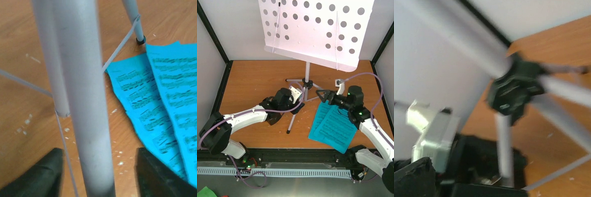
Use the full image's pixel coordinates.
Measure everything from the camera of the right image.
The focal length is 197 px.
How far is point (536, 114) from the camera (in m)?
0.496
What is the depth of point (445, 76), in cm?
79.3
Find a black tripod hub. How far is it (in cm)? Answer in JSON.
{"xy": [514, 89], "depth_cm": 16.3}
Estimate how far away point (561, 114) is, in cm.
20.4
